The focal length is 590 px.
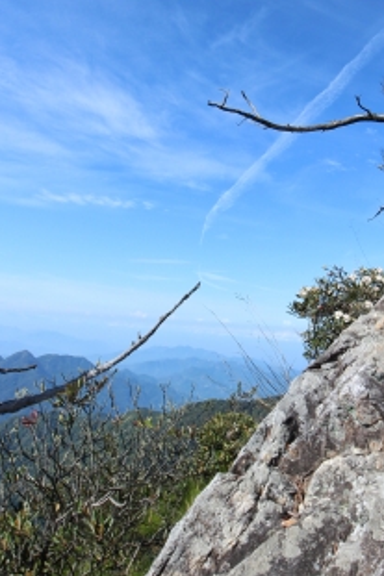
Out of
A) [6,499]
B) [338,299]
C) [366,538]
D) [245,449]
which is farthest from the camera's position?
[338,299]

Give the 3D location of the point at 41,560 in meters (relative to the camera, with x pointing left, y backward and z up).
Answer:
(1.32, -6.01, -2.40)

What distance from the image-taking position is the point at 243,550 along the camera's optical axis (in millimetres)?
3567

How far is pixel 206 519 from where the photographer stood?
397 cm

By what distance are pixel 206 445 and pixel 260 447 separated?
828 cm

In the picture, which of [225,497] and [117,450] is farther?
[117,450]

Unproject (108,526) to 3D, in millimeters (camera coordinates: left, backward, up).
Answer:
(802, -6583, -2358)

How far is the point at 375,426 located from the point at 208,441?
9.08 metres

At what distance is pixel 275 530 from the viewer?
356 cm

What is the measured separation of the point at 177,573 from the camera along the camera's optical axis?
3.78 metres

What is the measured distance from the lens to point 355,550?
315 cm

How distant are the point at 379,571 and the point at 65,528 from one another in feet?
15.0

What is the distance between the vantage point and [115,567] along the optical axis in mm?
7040

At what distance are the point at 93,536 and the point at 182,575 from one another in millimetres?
2811

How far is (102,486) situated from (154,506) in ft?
5.22

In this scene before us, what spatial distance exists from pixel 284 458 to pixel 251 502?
36 centimetres

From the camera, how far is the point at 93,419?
956 centimetres

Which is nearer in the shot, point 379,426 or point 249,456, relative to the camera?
point 379,426

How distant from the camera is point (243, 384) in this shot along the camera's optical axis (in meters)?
14.6

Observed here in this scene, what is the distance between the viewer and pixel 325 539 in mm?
3305

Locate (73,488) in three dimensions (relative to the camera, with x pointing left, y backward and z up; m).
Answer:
(1.32, -7.42, -2.23)

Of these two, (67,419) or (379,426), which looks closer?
(379,426)

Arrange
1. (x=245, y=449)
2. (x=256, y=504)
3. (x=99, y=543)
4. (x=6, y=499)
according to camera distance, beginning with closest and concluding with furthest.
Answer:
1. (x=256, y=504)
2. (x=245, y=449)
3. (x=99, y=543)
4. (x=6, y=499)
